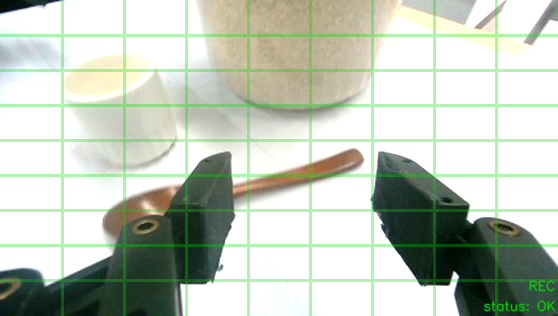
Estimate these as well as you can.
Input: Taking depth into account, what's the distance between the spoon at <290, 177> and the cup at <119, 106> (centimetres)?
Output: 12.4
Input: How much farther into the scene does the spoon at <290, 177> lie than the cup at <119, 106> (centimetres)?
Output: 3.2
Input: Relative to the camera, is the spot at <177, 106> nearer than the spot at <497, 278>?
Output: No
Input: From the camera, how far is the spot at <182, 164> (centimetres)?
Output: 22.8
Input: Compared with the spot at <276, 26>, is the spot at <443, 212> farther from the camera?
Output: No
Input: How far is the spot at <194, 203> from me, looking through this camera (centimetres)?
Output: 7.0
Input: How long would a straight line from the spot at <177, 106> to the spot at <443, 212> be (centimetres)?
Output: 25.9
